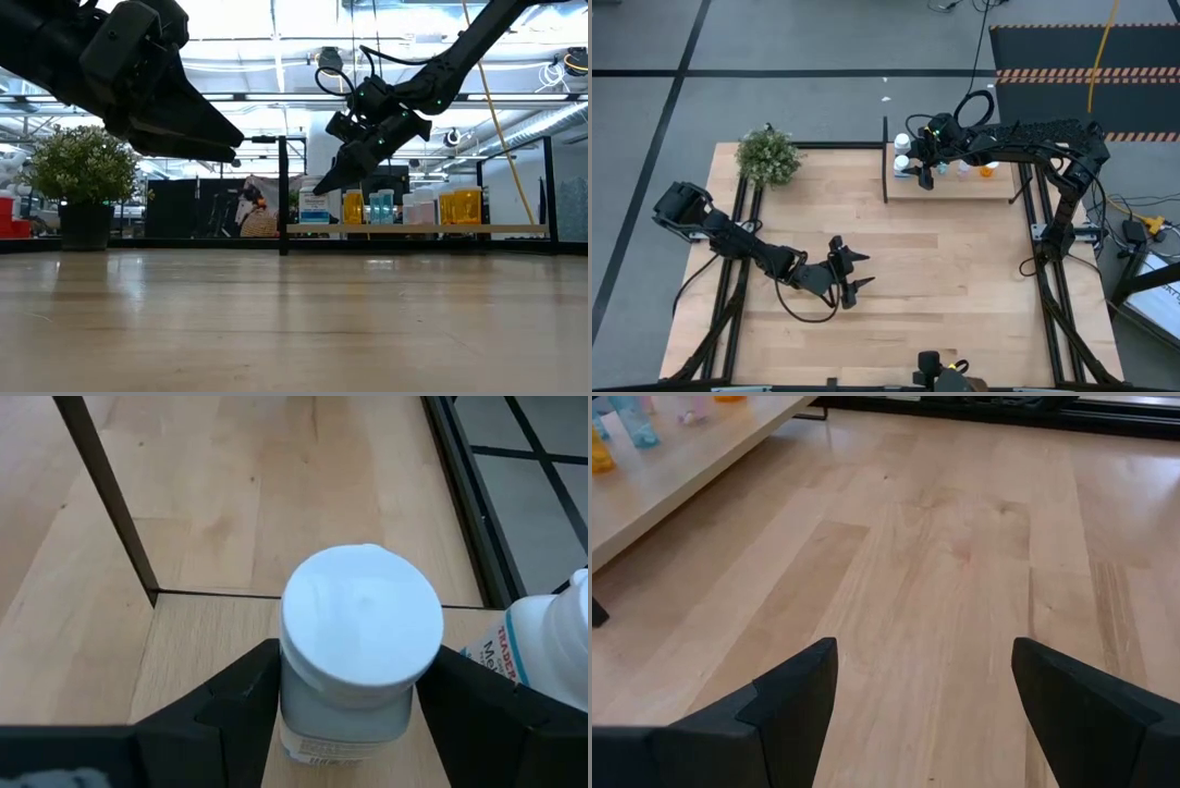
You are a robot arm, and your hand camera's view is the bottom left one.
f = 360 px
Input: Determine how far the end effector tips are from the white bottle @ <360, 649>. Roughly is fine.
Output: 0.03 metres
